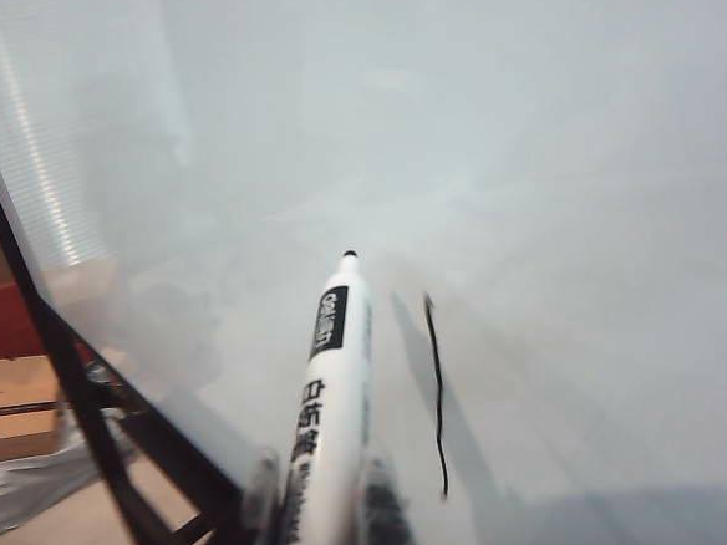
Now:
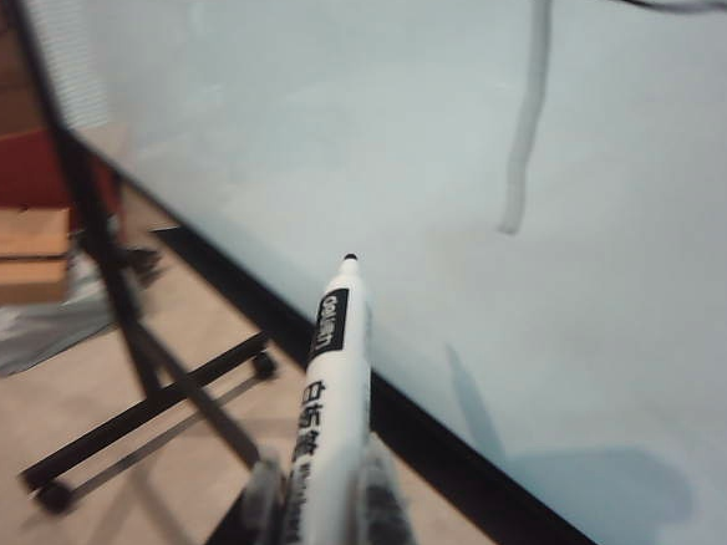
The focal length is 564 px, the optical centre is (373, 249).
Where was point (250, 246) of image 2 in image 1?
[224, 444]
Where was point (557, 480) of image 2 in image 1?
out of view
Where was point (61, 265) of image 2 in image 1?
[53, 412]
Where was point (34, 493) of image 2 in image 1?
out of view
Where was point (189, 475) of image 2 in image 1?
out of view
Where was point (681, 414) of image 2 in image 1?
out of view
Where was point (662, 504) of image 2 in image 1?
out of view
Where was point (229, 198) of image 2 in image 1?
[200, 396]
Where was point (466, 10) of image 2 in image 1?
[391, 297]
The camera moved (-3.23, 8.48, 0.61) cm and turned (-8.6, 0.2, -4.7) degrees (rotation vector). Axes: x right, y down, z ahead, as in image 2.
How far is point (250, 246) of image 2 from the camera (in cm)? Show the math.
In image 1: (224, 444)
Lens distortion: small
With the camera's turn undone = (224, 444) rotated by (8.6, -0.2, 4.7) degrees = (216, 341)
Disparity in y = 341 - 246 = 95 px
Pixels from centre = 341 - 249 = 92 px
Depth = (focal length * move down - pixels from centre * move ahead) / disparity = (564 * 8.48 - 92 * 0.61) / 95 = (4782.72 - 56.12) / 95 = 4726.6 / 95 = 49.8 cm
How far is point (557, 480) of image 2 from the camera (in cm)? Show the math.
In image 1: out of view, so can't triangulate
Depth ≈ 31.2 cm
